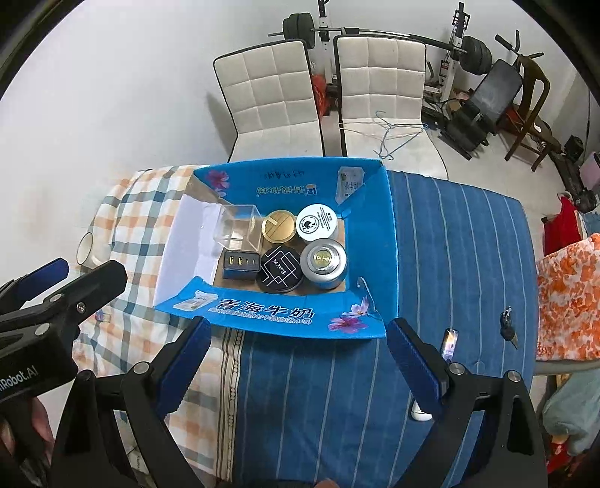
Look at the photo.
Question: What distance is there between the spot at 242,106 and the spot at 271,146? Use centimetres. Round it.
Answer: Approx. 25 centimetres

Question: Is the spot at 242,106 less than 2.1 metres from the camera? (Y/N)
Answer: Y

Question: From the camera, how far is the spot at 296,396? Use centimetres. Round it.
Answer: Approx. 32 centimetres

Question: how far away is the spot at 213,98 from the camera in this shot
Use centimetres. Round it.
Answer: Approx. 94 centimetres

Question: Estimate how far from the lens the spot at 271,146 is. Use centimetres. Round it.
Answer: Approx. 93 centimetres

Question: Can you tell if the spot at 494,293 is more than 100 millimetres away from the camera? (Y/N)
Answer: Y

